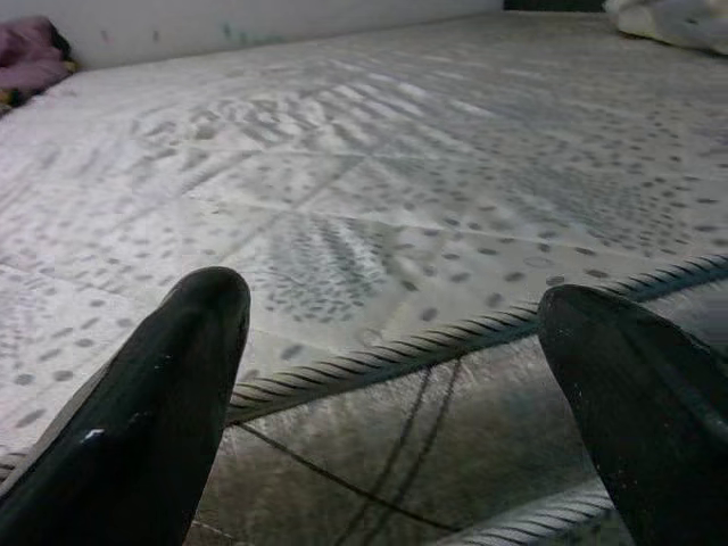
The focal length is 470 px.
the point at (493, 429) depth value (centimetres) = 16.2
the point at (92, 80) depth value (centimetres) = 98.2
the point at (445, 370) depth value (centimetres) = 16.4
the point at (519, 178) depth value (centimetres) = 28.6
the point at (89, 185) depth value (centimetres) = 37.5
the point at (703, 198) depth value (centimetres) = 23.9
